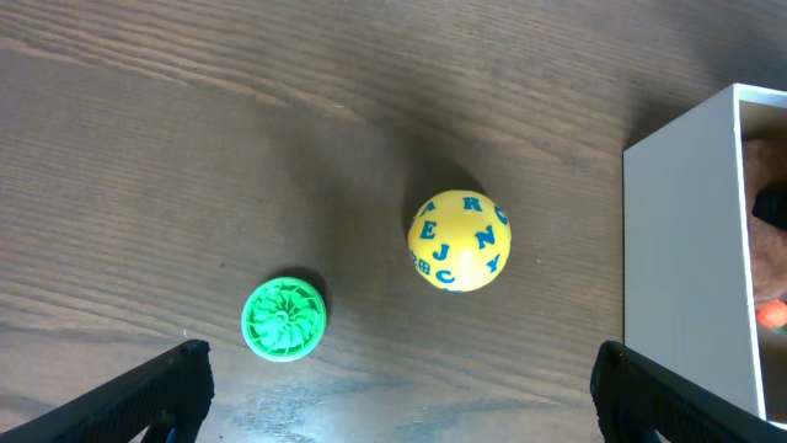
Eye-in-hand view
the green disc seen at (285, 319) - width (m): 0.052
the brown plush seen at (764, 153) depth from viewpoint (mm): 248
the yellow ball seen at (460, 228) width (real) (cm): 6.1
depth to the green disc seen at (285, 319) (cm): 24.7
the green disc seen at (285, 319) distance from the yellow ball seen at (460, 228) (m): 0.121
